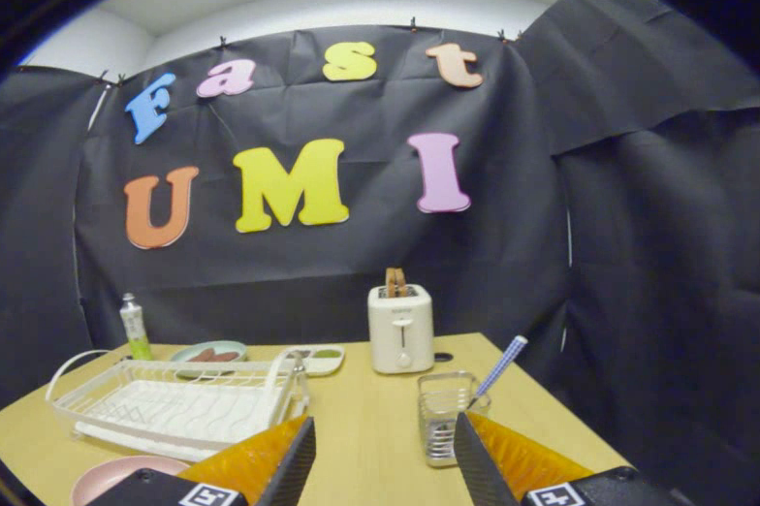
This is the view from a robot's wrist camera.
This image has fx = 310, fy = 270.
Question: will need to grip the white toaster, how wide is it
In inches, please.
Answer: 4.8 inches

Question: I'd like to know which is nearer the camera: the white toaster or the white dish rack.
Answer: the white dish rack

